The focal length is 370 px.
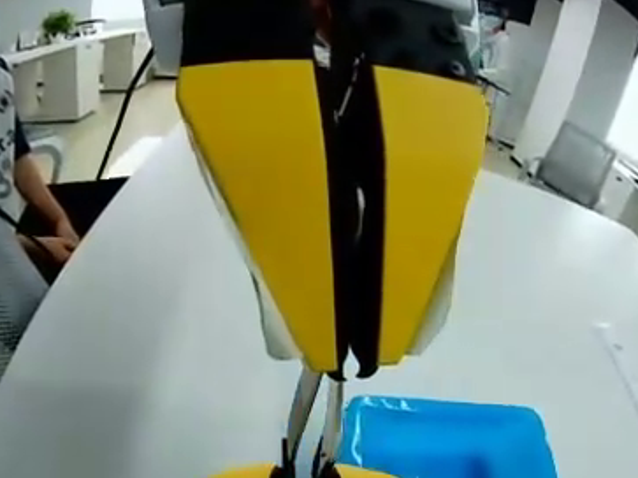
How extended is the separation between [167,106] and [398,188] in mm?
3550

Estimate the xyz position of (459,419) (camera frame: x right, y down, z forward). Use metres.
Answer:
(0.077, 0.094, 0.173)

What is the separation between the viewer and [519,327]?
322 millimetres

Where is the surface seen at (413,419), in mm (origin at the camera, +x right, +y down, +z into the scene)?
(50, 91, 170)

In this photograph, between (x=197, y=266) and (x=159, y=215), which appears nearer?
(x=197, y=266)

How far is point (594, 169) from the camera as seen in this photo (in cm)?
193.9

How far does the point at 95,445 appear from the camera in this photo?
0.156m

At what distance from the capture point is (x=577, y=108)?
3.187 m

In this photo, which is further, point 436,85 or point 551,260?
point 551,260

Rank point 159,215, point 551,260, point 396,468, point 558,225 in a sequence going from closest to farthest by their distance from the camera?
point 396,468, point 159,215, point 551,260, point 558,225

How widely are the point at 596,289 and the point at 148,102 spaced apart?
3646 millimetres

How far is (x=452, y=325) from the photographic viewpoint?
0.998 ft

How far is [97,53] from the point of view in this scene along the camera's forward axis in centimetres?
261.8

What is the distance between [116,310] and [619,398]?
0.475m

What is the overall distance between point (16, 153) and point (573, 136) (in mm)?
2748

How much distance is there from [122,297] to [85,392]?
0.087 metres

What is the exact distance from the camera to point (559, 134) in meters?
2.025

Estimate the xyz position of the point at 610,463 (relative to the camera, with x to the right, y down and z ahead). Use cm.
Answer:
(25.5, 17.5, 19.9)

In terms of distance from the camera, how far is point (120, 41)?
118.21 inches

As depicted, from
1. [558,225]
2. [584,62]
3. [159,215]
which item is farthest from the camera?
[584,62]

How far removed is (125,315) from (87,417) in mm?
86

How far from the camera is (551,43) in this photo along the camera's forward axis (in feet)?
10.972

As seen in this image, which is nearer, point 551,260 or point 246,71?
point 246,71
